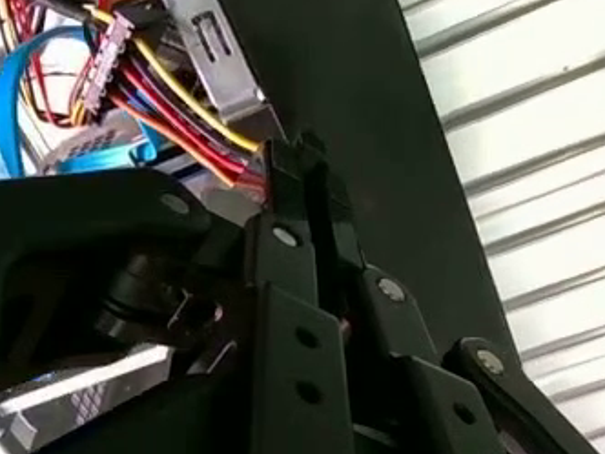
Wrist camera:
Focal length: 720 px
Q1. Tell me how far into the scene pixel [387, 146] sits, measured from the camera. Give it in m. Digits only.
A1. 0.179

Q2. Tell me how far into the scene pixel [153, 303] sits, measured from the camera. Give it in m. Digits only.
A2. 0.114

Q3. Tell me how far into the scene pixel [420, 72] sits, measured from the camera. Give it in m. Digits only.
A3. 0.170

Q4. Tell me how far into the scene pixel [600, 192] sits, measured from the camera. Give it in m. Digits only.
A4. 0.388

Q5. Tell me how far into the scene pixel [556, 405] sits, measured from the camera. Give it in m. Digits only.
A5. 0.455

